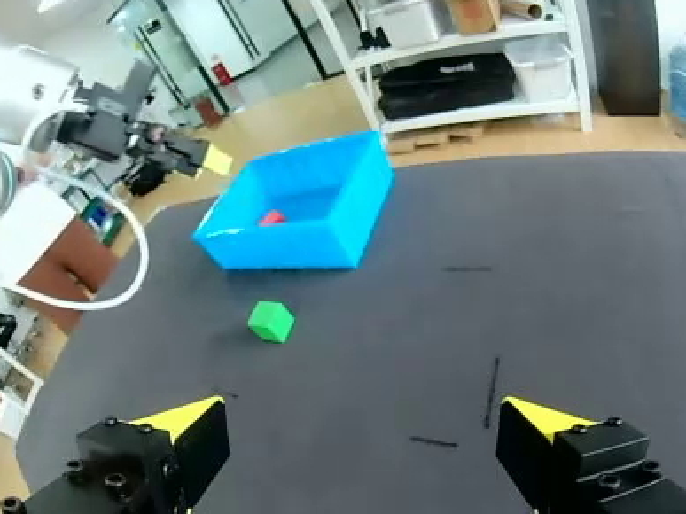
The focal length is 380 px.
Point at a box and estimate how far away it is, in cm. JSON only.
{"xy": [318, 225], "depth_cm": 35.8}
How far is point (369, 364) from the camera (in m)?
0.32
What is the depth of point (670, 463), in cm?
16.7
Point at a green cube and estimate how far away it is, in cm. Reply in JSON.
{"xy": [268, 325], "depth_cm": 36.0}
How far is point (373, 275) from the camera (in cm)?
38.9
